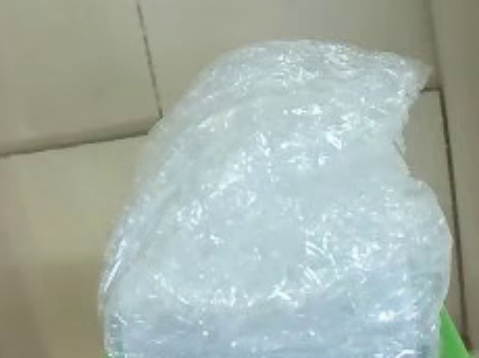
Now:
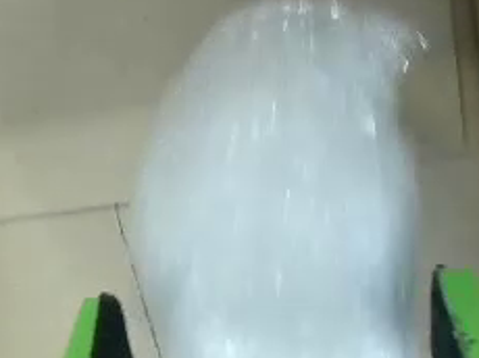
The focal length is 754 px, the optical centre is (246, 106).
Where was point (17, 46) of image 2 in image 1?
out of view
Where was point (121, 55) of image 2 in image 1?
out of view
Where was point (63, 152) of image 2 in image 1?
out of view
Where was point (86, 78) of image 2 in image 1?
out of view
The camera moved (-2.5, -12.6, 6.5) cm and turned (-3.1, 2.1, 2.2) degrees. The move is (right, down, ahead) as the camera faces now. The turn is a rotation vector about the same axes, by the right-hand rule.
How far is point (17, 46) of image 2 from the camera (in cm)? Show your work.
Match in image 1: out of view, so can't triangulate
Depth by eye ~ 22.9 cm
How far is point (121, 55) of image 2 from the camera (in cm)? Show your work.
Match in image 1: out of view, so can't triangulate
Depth by eye ~ 22.8 cm
